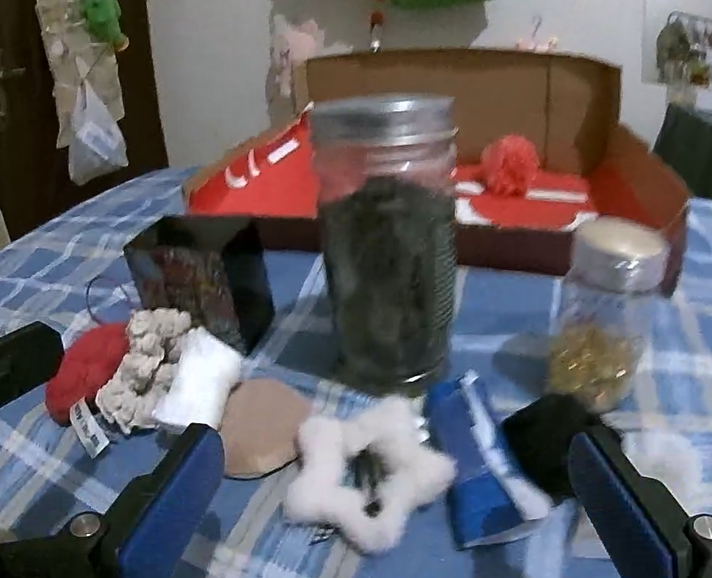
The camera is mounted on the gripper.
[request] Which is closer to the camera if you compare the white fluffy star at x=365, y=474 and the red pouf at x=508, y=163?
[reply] The white fluffy star
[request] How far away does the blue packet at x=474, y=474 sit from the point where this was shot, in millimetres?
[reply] 148 millimetres
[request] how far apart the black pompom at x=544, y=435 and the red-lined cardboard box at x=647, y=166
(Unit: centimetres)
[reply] 26.3 centimetres
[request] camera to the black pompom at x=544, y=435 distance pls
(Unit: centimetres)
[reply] 14.3 centimetres
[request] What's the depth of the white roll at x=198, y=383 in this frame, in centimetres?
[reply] 18.1 centimetres
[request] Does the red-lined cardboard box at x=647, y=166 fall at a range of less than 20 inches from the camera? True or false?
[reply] True
